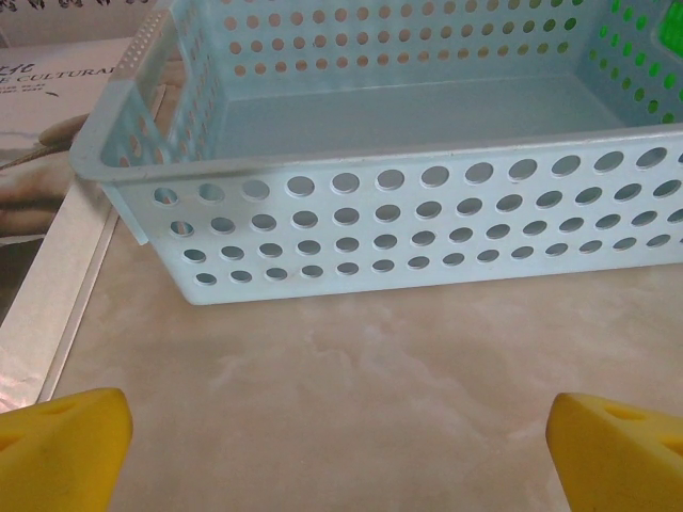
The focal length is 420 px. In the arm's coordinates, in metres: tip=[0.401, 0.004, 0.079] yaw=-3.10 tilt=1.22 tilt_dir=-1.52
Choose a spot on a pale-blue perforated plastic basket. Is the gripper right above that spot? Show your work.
Pale-blue perforated plastic basket: pixel (440, 184)
Going straight down, the gripper lands at: (340, 493)
Offset right in the picture ≈ 0.033 m
Offset up in the picture ≈ 0.075 m
Picture right, in the arm's axes = (cos(yaw), sin(yaw)) = (cos(-3.10), sin(-3.10)) = (-0.999, -0.042)
Picture up, in the arm's axes = (-sin(yaw), cos(yaw)) = (0.042, -0.999)
Move = offset right × picture right + offset up × picture up = 0.033 × (-0.999, -0.042) + 0.075 × (0.042, -0.999) = (-0.030, -0.076) m
New position = tip + move = (0.401, 0.004) + (-0.030, -0.076) = (0.371, -0.072) m
Length of the move = √((-0.030)² + (-0.076)²) = 0.082 m
Lined up (within 0.02 m)? 0.082 ≥ 0.02, so no
